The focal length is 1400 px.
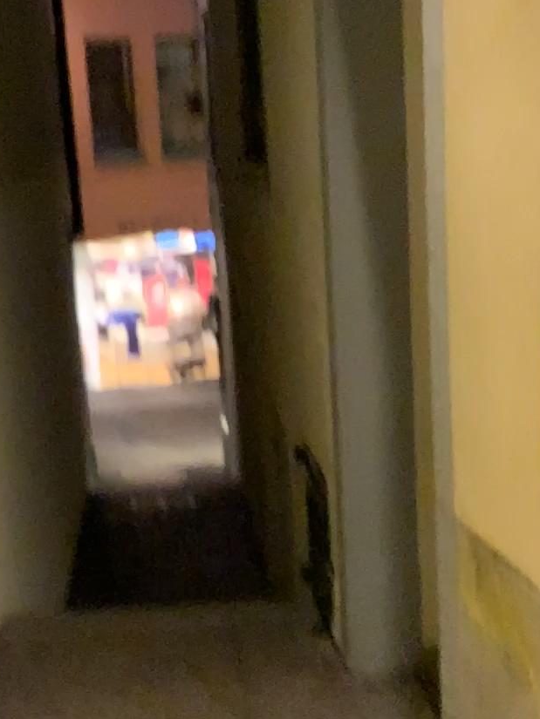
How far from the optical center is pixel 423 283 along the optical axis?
3734 millimetres

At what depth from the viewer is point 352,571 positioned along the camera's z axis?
4701 mm

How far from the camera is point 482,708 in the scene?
3048mm

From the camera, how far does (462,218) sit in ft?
9.56

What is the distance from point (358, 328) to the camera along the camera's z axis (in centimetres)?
462

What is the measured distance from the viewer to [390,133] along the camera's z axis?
4.56 meters

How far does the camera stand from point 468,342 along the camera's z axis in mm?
2895

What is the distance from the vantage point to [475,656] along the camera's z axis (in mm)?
3065
